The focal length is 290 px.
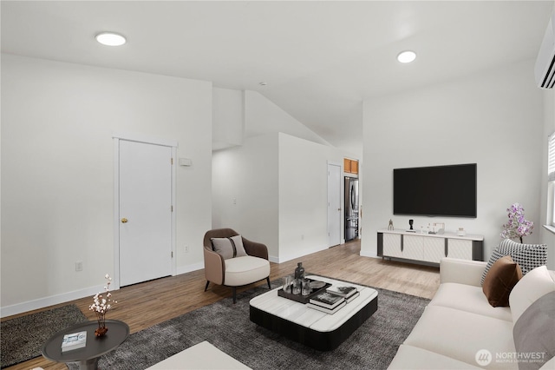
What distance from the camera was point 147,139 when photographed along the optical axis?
4184mm

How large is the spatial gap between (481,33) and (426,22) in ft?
2.80

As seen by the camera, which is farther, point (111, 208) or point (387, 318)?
point (111, 208)

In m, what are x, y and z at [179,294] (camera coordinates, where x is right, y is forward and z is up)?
(-1.26, 3.65, -1.39)

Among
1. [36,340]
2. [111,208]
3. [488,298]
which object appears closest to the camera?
[488,298]

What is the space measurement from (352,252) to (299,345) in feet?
13.0

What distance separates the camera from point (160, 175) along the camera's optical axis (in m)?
4.33

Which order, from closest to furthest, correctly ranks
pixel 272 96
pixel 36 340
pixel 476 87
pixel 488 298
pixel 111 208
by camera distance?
pixel 488 298 < pixel 36 340 < pixel 111 208 < pixel 476 87 < pixel 272 96

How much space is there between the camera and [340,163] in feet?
23.0

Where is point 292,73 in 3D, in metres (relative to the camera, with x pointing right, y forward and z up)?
(0.25, 4.62, 1.81)

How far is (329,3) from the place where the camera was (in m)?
2.75

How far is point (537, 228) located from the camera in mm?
4008

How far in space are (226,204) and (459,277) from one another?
4.52 meters

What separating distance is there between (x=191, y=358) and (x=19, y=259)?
283 cm

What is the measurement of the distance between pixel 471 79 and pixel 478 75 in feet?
0.33

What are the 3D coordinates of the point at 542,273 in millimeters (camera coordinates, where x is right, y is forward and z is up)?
(1623, 1747, -539)

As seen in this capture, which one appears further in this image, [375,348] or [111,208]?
[111,208]

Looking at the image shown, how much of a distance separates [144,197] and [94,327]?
8.07ft

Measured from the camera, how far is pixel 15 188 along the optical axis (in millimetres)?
3123

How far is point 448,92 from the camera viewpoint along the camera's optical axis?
4742 millimetres

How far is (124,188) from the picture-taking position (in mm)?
3951

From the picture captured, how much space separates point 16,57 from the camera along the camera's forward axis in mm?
3150

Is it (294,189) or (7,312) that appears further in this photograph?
(294,189)
